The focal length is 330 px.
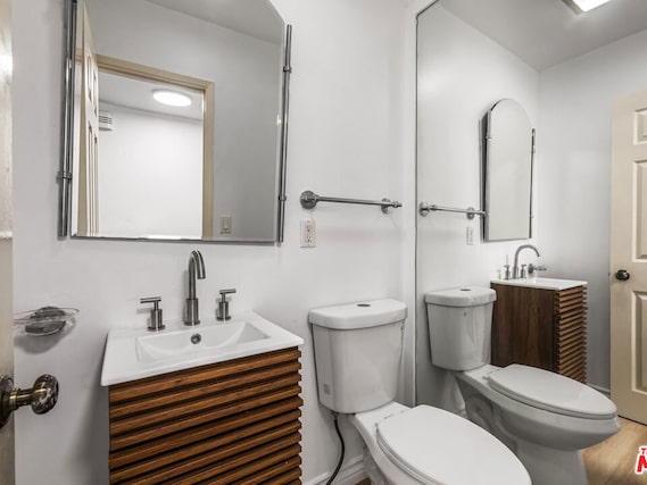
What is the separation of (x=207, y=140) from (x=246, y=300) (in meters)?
0.62

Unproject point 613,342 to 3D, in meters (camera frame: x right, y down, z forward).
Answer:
(1.09, 0.37, 1.23)

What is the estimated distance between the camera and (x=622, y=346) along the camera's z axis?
1217 mm

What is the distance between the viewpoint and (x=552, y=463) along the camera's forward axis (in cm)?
125

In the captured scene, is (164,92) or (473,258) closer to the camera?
(164,92)

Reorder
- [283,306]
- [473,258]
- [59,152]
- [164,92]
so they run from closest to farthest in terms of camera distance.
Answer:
1. [59,152]
2. [164,92]
3. [283,306]
4. [473,258]

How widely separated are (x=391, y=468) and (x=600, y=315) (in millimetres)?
980

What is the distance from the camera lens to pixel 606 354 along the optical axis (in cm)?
123

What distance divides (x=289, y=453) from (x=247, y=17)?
5.05 ft

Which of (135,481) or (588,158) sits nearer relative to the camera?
(135,481)

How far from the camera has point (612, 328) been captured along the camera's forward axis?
48.1 inches

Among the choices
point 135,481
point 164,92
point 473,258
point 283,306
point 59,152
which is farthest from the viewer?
point 473,258

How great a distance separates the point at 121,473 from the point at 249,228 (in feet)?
2.64

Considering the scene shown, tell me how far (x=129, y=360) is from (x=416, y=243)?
4.59ft

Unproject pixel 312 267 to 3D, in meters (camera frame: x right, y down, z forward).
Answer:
(-0.05, 0.11, 1.43)

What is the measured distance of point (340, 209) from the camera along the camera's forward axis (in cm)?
151

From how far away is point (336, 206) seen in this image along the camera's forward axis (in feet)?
4.91

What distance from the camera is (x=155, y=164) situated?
3.71ft

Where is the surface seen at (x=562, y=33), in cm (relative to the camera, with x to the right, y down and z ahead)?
(96, -84, 131)

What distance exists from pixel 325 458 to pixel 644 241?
1.49m

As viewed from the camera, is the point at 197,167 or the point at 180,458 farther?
the point at 197,167

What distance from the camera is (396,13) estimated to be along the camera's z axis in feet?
5.63

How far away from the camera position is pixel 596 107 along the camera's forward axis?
1.23 metres
